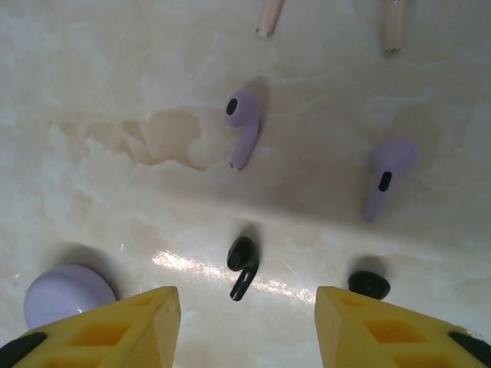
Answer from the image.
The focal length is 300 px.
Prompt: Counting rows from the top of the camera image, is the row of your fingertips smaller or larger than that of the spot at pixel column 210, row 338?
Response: The row number is smaller for the fingertips.

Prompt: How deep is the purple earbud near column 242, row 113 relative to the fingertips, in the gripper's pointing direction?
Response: Roughly 4.9 cm ahead of the tips.

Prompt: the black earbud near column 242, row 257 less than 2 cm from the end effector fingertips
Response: no

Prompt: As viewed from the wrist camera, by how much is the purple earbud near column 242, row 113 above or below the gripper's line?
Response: Offset is 4.7 cm up.

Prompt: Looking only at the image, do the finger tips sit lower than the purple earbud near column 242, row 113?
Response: Yes.

